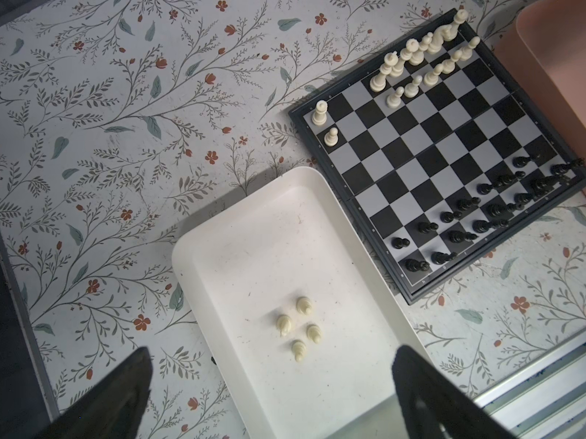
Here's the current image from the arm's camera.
Across and up/down, how far is the board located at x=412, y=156 from where the TCP is pointing? -> Right by 6.5 inches / up by 0.8 inches.
Relative to the hand, does the white tray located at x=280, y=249 fall on the left or right? -> Right.
Is the black pawn located at x=400, y=243 positioned less than 20 inches from the arm's fingertips? -> Yep.
Would moving the gripper 4 inches in its pointing direction leave it still before the board? -> Yep.
After going 3 inches forward, am I still short of the white tray? -> Yep.
